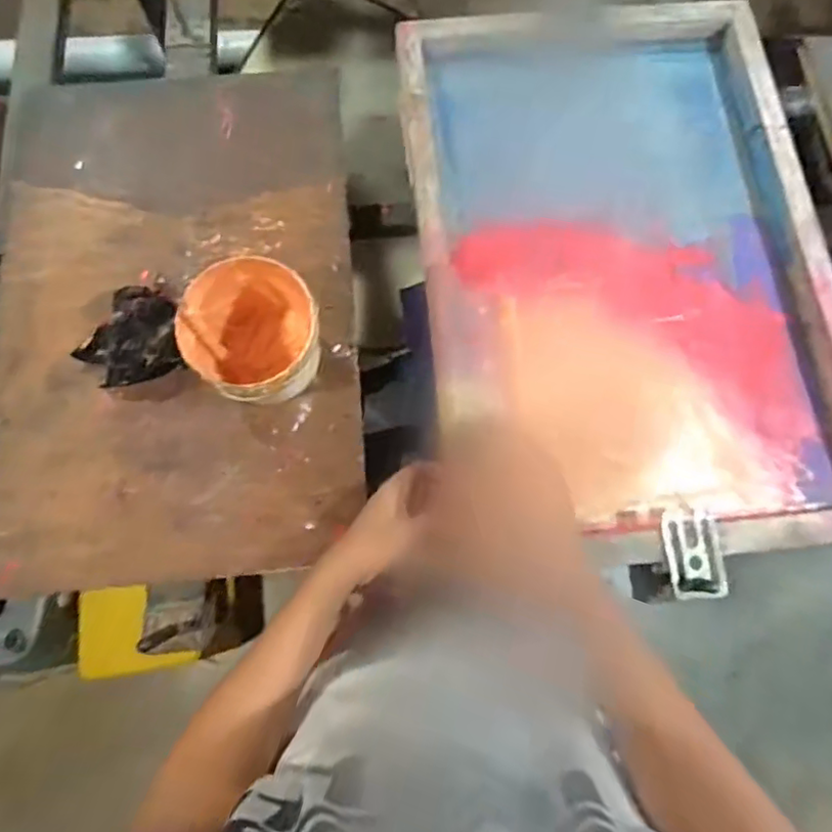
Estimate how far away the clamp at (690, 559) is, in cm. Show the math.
Edge pixels: (685, 509), (701, 599)
True size ~ 8.6 cm
Size in the image = sqrt((701 - 685)**2 + (599 - 509)**2) = 91 px
Focal length ~ 600 px
Depth = focal length * true size / size in the image = 600 * 8.6 / 91 = 56.7 cm
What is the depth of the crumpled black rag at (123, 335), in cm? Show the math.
Edge pixels: (70, 353), (179, 353)
True size ~ 11.6 cm
Size in the image = 179 - 70 = 109 px
Depth = focal length * true size / size in the image = 600 * 11.6 / 109 = 63.9 cm
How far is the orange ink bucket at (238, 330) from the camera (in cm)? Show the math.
Edge pixels: (246, 256), (247, 403)
True size ~ 14.6 cm
Size in the image = sqrt((247 - 246)**2 + (403 - 256)**2) = 147 px
Depth = focal length * true size / size in the image = 600 * 14.6 / 147 = 59.6 cm
